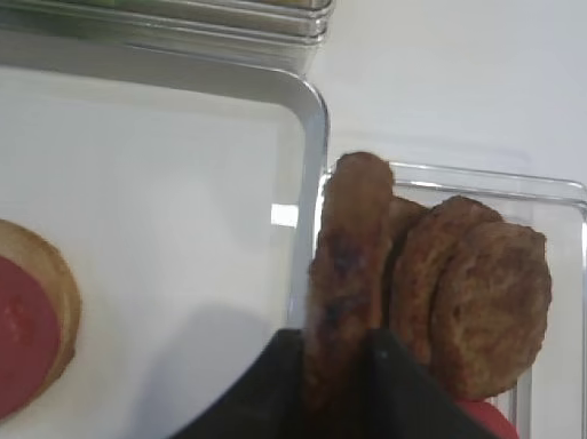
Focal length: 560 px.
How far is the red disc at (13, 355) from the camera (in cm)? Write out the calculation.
True size ~ 6.7 cm
Edges: (13, 263), (13, 412)
Size in pixels = 412 - 263 = 149 px
Depth = focal length * true size / size in pixels = 560 * 6.7 / 149 = 25.2 cm
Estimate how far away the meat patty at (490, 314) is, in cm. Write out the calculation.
True size ~ 8.4 cm
Edges: (476, 399), (505, 223)
Size in pixels = sqrt((505 - 476)**2 + (399 - 223)**2) = 178 px
Depth = focal length * true size / size in pixels = 560 * 8.4 / 178 = 26.4 cm
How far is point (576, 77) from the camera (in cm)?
33.9
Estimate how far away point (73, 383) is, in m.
0.28
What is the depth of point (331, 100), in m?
0.32
